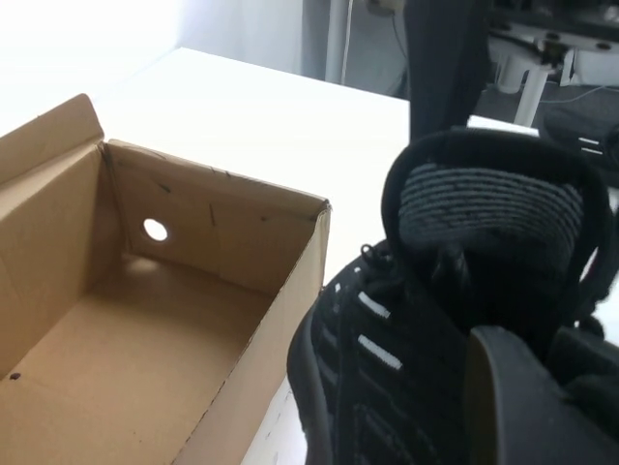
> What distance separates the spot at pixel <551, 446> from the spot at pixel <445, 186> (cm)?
About 11.7 centimeters.
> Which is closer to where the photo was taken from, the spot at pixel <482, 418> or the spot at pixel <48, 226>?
The spot at pixel <482, 418>.
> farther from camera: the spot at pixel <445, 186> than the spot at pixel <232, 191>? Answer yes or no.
No.
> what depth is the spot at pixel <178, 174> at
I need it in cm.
About 49.4 centimeters.
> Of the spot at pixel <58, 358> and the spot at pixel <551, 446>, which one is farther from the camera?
The spot at pixel <58, 358>.
